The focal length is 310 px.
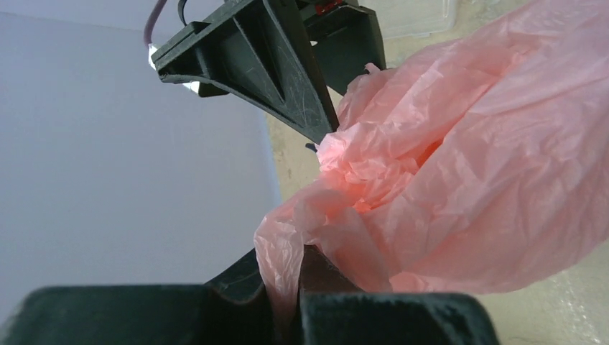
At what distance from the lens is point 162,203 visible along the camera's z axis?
2.230 feet

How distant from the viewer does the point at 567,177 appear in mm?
124

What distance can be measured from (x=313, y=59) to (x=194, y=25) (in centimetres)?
6.9

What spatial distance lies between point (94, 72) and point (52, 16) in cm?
13.7

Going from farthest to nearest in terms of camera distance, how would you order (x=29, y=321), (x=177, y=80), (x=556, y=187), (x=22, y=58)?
(x=22, y=58) > (x=177, y=80) > (x=556, y=187) > (x=29, y=321)

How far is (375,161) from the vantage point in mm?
135

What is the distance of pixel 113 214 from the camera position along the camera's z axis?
0.627 meters

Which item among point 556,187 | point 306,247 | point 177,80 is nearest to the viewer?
point 306,247

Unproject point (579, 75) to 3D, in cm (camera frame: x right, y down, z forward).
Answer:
(11.0, -4.1, 12.5)

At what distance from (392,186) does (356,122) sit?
0.040m

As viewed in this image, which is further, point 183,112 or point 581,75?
point 183,112

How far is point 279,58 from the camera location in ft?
0.525

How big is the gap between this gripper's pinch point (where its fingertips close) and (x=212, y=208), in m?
0.625

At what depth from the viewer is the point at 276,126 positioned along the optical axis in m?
0.778

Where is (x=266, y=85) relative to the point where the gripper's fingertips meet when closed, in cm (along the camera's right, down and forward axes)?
(-1.5, -7.3, 2.1)

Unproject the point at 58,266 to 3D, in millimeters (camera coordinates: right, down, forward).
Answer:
(-462, 168, 562)

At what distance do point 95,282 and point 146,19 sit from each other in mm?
593

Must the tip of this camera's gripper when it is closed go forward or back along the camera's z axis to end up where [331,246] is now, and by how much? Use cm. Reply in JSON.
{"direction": "back", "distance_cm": 3.9}

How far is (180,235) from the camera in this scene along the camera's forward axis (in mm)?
680

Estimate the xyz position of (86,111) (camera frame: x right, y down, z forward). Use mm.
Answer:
(-478, -136, 654)

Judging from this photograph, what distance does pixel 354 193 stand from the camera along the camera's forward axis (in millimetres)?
133

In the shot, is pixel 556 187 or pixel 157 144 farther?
pixel 157 144

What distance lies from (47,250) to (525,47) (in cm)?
74.2

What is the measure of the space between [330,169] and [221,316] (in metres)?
0.104

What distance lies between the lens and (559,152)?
4.86 inches

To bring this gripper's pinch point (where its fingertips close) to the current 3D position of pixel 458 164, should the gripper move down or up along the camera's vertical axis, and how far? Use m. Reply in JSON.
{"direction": "up", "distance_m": 0.029}

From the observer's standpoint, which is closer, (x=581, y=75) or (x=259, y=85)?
(x=581, y=75)
